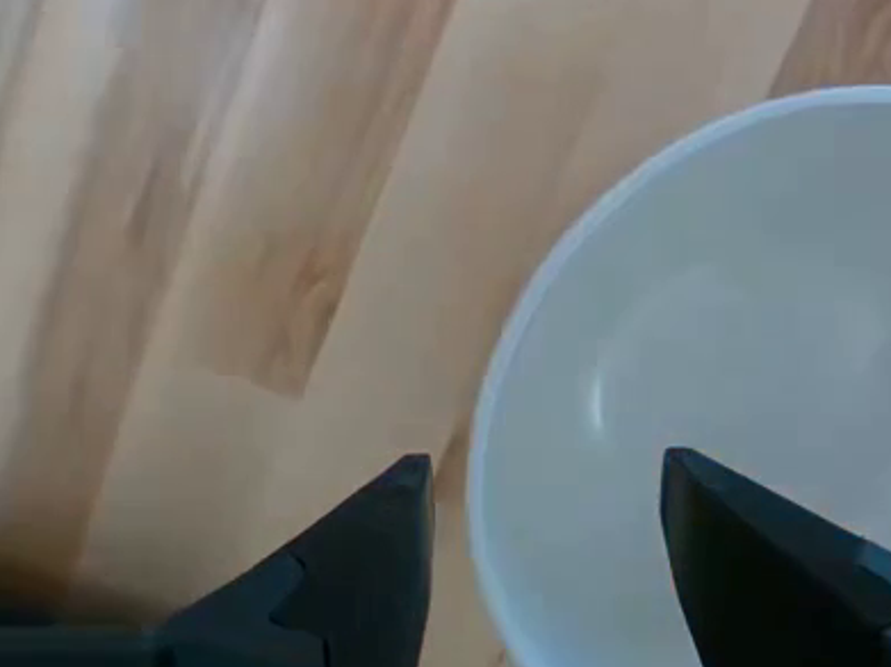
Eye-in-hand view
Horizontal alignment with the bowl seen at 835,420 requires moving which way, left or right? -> Easy: right.
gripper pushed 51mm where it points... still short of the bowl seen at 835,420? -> yes
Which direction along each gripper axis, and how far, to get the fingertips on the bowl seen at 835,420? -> Move 102mm to the right, 42mm down and 114mm forward.
